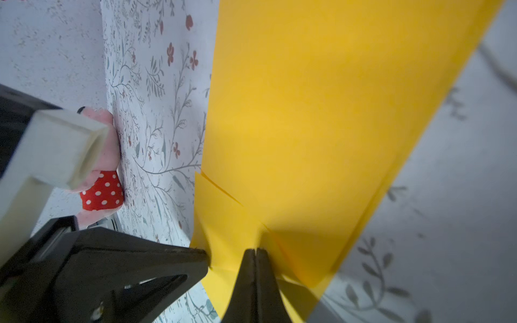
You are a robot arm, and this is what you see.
To open up space between the gripper and the yellow paper near (332, 75), which way should the gripper move sideways? Format: JSON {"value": "left"}
In this wrist-camera image, is the yellow paper near (332, 75) farther from the camera than the plush toy near (101, 192) or closer to it? Format: JSON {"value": "closer"}
Should the robot shift its gripper right or left to make more space between the gripper and the plush toy near (101, 192)? Format: JSON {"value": "right"}
From the yellow paper near (332, 75), is the plush toy near (101, 192) down or up in the frame? Format: JSON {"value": "down"}
